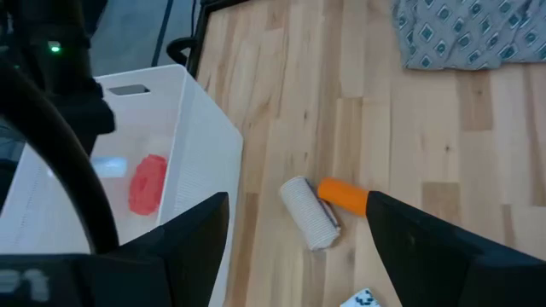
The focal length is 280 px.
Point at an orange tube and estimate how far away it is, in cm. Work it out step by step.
Position in the image: (343, 194)
Endpoints: (339, 205), (349, 183)
Size in the image = sqrt((349 - 339)^2 + (205 - 183)^2) = 24 px
Real size: about 3.7 cm
Distance = focal length * real size / size in the image = 280 * 3.7 / 24 = 43.2 cm
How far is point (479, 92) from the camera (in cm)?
39.6
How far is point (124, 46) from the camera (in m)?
2.649
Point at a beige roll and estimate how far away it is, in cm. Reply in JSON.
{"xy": [311, 213], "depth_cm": 41.4}
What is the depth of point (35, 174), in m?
0.453
